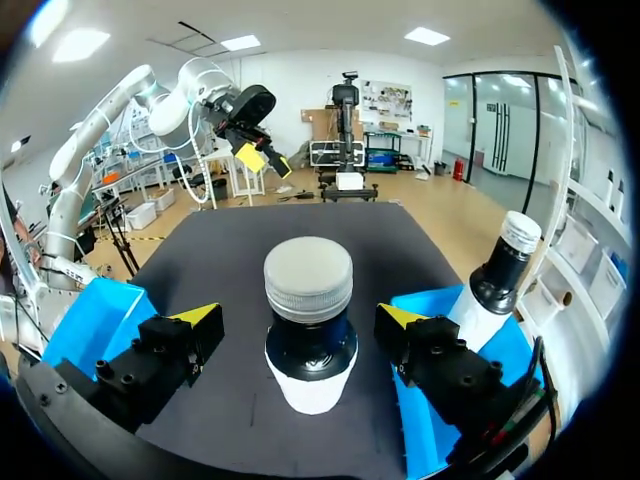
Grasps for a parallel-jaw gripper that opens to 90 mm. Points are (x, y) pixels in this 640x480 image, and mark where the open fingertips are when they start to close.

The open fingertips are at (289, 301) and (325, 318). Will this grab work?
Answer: No

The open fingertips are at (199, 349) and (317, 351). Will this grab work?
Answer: No

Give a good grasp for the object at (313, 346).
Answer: [[249, 316], [370, 310]]

